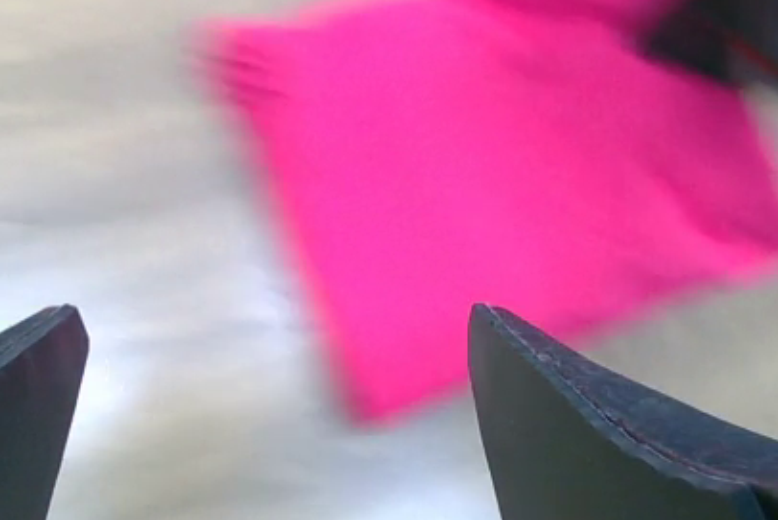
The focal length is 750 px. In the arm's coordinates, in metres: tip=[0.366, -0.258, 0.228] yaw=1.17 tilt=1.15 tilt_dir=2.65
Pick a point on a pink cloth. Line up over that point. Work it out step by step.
Pink cloth: pixel (466, 137)
Spot straight below the gripper: (204, 386)
Offset right in the picture: about 0.129 m
Offset up in the picture: about 0.126 m
Picture right, in the arm's axes = (cos(yaw), sin(yaw)) = (cos(1.17), sin(1.17)) = (0.390, 0.921)
Picture up, in the arm's axes = (-sin(yaw), cos(yaw)) = (-0.921, 0.390)
Move = offset right * picture right + offset up * picture up = 0.129 * (0.390, 0.921) + 0.126 * (-0.921, 0.390) = (-0.066, 0.168) m
Target = tip + move = (0.366, -0.258) + (-0.066, 0.168) = (0.300, -0.090) m
Distance to move = sqrt((-0.066)^2 + 0.168^2) = 0.180 m
Lined up before the move (within 0.02 m)? 0.180 >= 0.02, so no
